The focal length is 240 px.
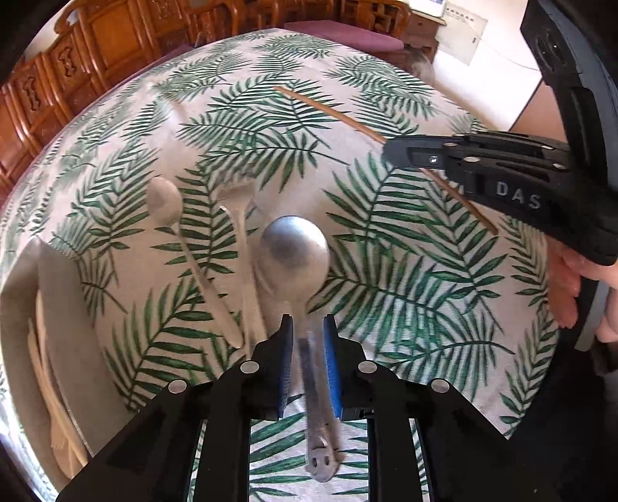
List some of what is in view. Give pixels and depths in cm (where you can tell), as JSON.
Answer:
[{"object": "grey utensil tray", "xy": [58, 320]}, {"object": "smaller spoon", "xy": [166, 204], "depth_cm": 15.8}, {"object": "fork", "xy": [241, 216], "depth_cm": 15.7}, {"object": "large metal spoon", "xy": [296, 255], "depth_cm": 14.5}]

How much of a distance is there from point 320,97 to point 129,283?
0.266 metres

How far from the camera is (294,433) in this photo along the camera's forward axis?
110 mm

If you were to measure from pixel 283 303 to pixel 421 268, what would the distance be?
96 mm

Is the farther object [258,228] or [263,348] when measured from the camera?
[258,228]

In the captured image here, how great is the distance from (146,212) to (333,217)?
0.152 metres

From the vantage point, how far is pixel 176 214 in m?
0.159

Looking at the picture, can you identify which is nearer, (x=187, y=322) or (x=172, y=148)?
(x=187, y=322)

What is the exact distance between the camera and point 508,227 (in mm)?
170

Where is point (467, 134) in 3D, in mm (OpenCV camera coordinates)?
(102, -82, 110)

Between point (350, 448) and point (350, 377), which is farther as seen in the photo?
point (350, 448)

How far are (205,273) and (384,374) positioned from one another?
12.1cm

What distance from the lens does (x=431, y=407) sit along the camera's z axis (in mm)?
55

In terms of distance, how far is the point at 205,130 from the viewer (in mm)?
197

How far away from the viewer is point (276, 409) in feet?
0.203

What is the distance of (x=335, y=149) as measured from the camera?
0.188 meters

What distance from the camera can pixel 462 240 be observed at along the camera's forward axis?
0.527 ft

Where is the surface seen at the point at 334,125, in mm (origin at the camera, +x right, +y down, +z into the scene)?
(25, -134, 203)
